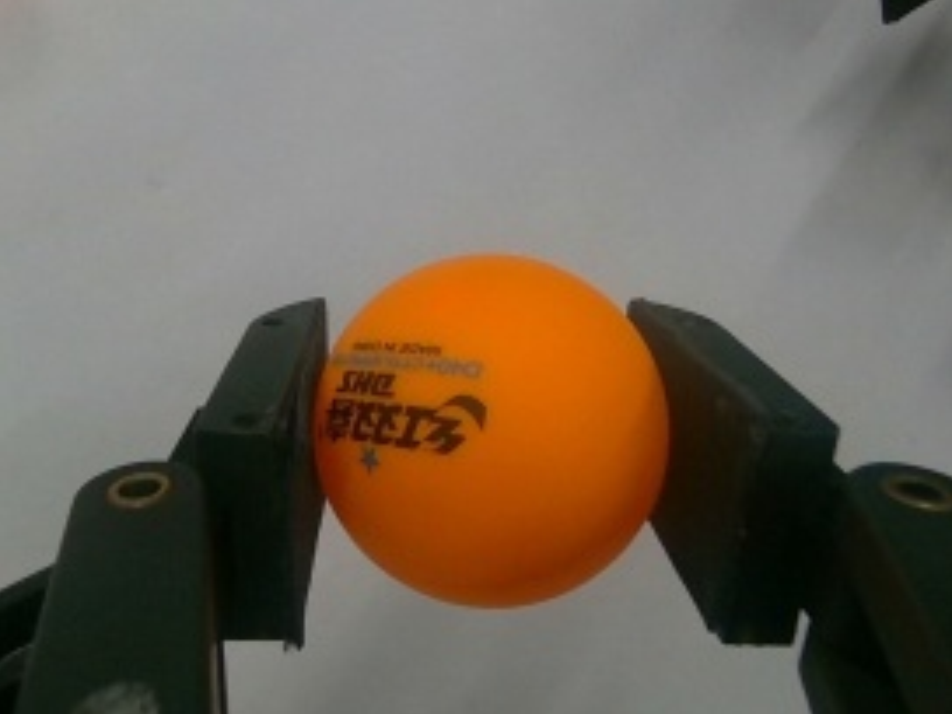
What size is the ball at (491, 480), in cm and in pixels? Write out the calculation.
Physical span ≈ 4.1 cm
Edge pixels: (491, 257), (491, 607)
Span in pixels = 607 − 257 = 350 px
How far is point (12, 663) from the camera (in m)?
0.07
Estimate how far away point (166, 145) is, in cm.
19.8
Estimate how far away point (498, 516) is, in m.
0.08
